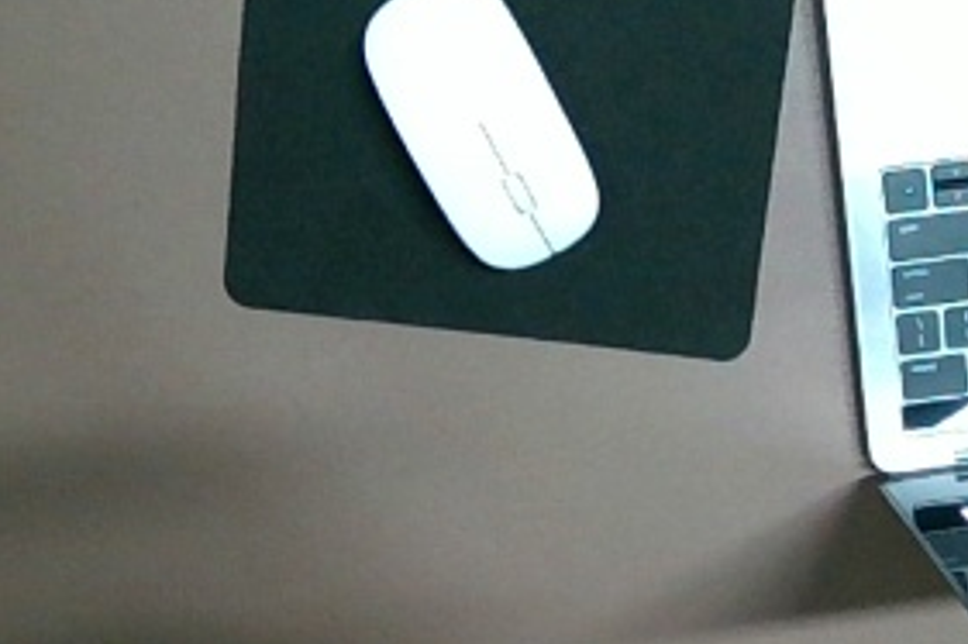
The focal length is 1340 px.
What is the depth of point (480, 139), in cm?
49.2
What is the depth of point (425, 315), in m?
0.52
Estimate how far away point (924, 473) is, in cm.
53.1
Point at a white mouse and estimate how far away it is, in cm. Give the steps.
Pixel: (456, 77)
Opposite edges: (410, 157), (548, 88)
Span in pixels = √((548 - 410)² + (157 - 88)²) = 154 px
Physical span ≈ 5.7 cm
Depth = focal length × physical span / span in pixels = 1340 × 5.7 / 154 = 49.6 cm
